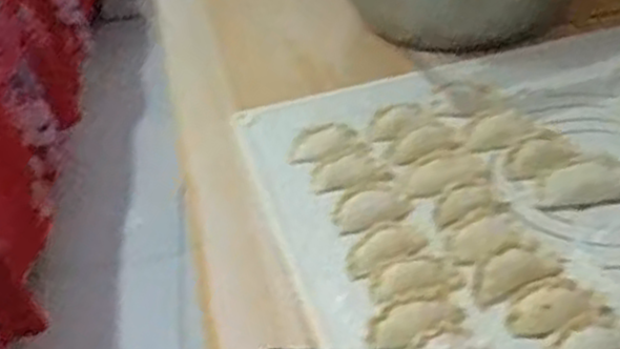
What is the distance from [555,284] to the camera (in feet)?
1.645

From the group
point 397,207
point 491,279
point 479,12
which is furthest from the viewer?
point 479,12

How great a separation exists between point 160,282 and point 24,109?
391mm

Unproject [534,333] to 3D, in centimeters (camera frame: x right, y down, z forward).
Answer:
(13.0, 9.2, 48.6)

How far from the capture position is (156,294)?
1220mm

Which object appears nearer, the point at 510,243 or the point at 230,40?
the point at 510,243

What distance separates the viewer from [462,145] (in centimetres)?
64.2

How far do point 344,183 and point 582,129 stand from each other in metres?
0.194

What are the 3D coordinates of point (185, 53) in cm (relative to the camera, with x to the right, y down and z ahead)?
(-11.9, -11.6, 79.9)

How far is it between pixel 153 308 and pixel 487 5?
2.097ft

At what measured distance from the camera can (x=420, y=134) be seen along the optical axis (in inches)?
25.14

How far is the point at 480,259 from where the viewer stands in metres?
0.530

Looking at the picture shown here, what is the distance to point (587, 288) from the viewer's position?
507 millimetres

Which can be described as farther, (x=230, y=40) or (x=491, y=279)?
(x=230, y=40)

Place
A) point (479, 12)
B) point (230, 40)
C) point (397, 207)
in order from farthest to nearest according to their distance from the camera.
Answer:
1. point (479, 12)
2. point (230, 40)
3. point (397, 207)

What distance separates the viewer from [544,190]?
59.0cm

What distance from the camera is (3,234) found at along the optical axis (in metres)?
1.122

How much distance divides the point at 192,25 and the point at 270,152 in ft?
0.685

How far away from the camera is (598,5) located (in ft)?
2.842

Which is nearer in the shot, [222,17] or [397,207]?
[397,207]

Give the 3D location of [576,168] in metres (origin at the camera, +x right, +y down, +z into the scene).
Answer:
(0.190, -0.004, 0.593)

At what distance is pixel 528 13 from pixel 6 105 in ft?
2.735

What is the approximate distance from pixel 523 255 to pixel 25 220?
36.06 inches
